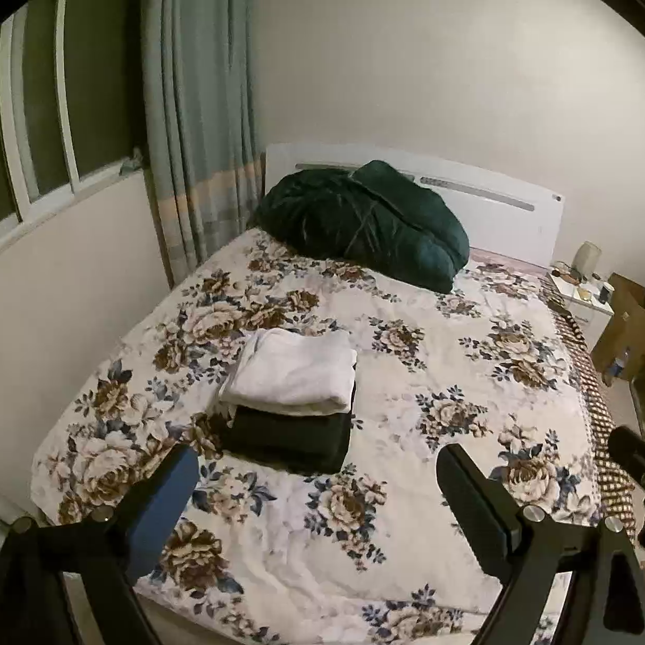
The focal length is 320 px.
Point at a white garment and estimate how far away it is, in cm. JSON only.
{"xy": [285, 371], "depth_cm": 64.8}
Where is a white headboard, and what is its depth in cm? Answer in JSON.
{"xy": [506, 216], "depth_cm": 148.2}
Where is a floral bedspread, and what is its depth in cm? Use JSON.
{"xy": [355, 570], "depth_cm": 54.0}
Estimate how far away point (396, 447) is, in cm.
74.3
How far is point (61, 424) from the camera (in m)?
0.740
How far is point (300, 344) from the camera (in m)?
0.722
